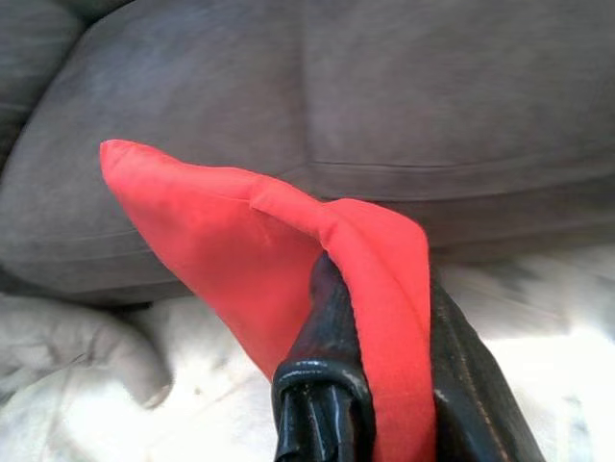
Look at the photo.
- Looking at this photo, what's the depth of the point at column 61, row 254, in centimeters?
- The point at column 61, row 254 sits about 54.4 centimeters away.
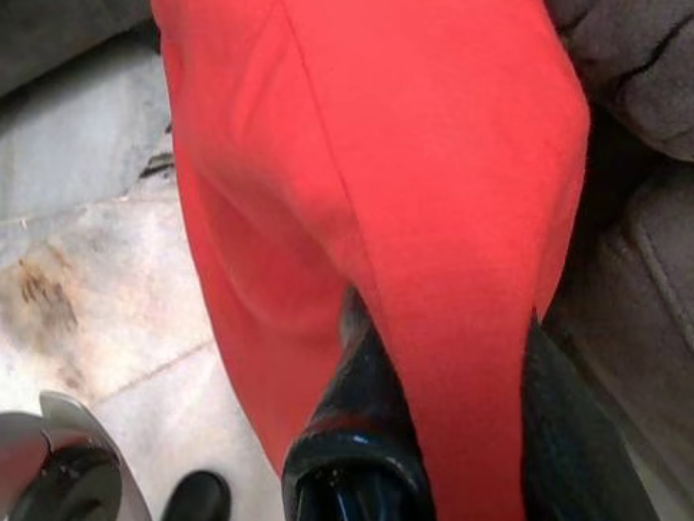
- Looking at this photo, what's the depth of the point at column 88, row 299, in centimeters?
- The point at column 88, row 299 sits about 74.9 centimeters away.
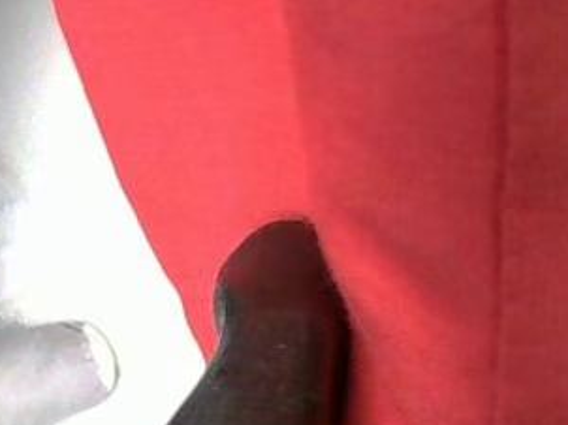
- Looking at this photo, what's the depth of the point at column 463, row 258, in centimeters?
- The point at column 463, row 258 sits about 5.3 centimeters away.
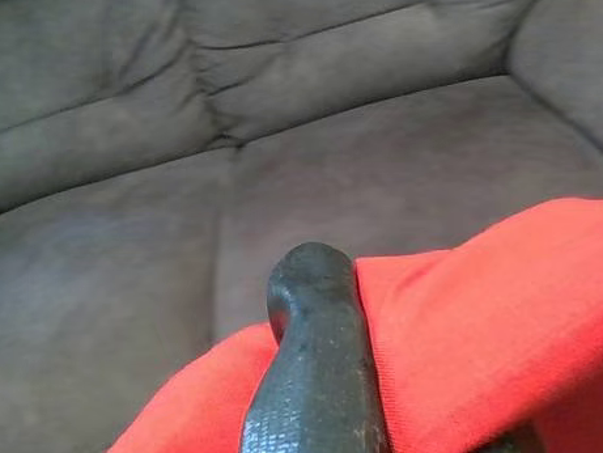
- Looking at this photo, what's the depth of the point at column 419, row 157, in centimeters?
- The point at column 419, row 157 sits about 64.5 centimeters away.
